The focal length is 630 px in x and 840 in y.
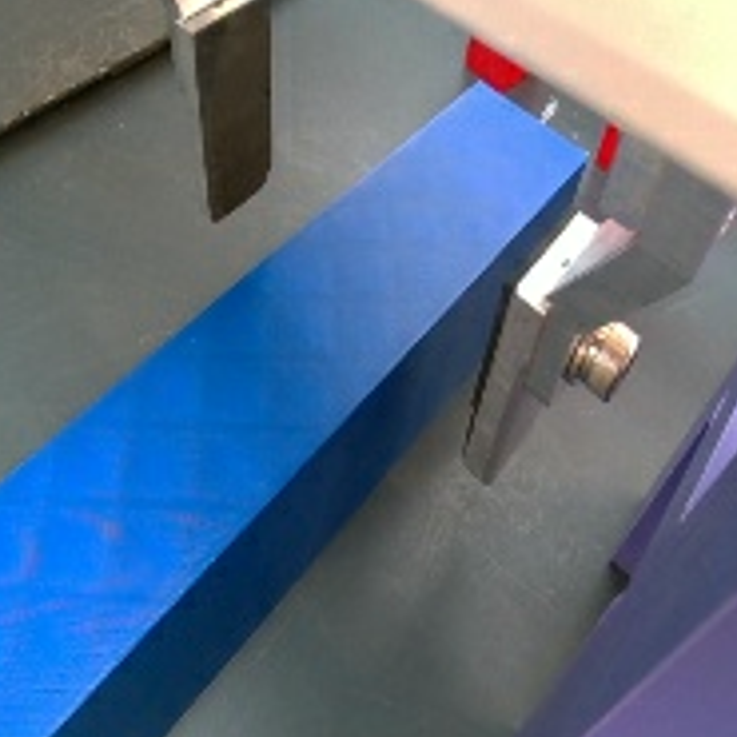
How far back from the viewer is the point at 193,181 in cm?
21.3

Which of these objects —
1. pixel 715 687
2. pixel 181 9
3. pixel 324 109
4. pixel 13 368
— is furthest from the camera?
pixel 324 109

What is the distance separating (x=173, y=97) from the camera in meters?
0.236

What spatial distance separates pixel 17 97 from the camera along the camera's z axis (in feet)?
0.686

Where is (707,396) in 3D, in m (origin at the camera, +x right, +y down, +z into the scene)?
(0.098, 0.006, 0.191)

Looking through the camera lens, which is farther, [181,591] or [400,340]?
[400,340]

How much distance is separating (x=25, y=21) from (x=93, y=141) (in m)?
0.036

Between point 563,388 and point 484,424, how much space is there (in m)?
0.048

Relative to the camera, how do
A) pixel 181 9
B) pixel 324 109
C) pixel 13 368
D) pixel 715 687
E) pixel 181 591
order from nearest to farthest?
1. pixel 715 687
2. pixel 181 591
3. pixel 181 9
4. pixel 13 368
5. pixel 324 109

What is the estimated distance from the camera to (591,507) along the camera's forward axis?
0.544 feet

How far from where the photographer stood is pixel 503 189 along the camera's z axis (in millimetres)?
167

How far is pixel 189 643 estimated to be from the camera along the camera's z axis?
0.112 meters

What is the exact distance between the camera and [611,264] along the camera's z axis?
4.32 inches

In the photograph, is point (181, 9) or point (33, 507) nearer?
point (33, 507)

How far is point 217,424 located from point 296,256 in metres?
0.036

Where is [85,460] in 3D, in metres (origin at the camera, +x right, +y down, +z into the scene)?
(-0.053, 0.013, 0.113)

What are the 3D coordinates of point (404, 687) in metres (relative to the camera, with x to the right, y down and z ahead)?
(0.008, 0.053, 0.136)

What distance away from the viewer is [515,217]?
16.2 centimetres

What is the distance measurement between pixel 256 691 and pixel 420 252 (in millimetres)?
84

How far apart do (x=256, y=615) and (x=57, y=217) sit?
12.7 centimetres

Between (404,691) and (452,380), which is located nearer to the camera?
(404,691)

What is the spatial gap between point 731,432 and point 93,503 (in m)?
0.104

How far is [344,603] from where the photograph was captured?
0.144 metres
